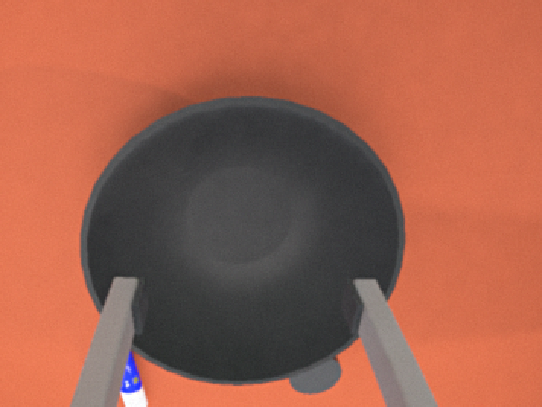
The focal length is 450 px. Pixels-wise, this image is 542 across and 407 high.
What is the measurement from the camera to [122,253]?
19.7 cm

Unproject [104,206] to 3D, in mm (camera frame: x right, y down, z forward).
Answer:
(-68, 1, 174)

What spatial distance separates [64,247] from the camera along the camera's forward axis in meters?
0.219

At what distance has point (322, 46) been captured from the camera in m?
0.197

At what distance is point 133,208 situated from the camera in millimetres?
196

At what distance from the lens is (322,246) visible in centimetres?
22.4

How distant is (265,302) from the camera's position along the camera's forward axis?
230 millimetres

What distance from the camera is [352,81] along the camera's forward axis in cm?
20.5

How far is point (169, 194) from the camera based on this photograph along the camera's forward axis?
0.688 feet

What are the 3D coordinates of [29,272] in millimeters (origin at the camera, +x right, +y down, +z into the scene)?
(-134, 38, 222)

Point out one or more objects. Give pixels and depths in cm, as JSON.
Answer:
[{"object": "battery", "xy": [133, 387], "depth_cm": 24.5}, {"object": "bowl", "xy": [242, 237], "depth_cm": 22.5}]
